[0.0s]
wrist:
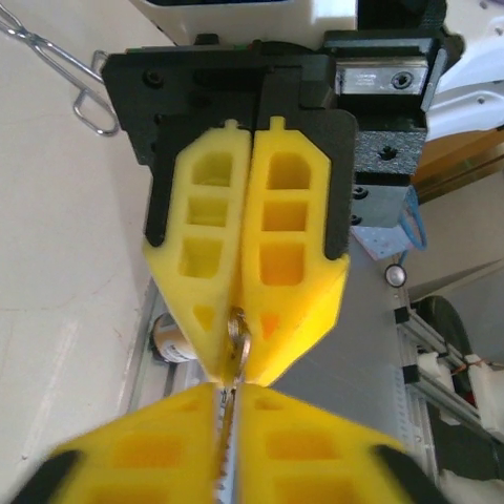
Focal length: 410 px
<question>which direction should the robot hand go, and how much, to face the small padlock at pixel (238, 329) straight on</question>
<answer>right 0.3 centimetres and up 1.3 centimetres</answer>
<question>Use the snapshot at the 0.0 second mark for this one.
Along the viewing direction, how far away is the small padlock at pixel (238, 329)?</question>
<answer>approx. 9.7 centimetres</answer>
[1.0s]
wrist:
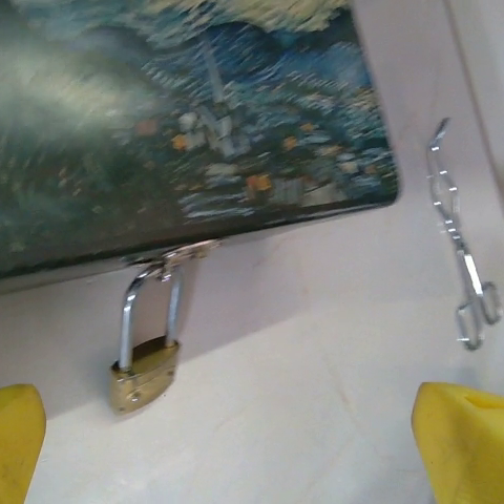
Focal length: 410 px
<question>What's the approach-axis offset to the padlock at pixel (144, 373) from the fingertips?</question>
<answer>approx. 5.4 centimetres</answer>
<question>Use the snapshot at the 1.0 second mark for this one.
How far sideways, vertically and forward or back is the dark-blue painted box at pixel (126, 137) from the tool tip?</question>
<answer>left 2.5 centimetres, up 5.3 centimetres and forward 3.6 centimetres</answer>
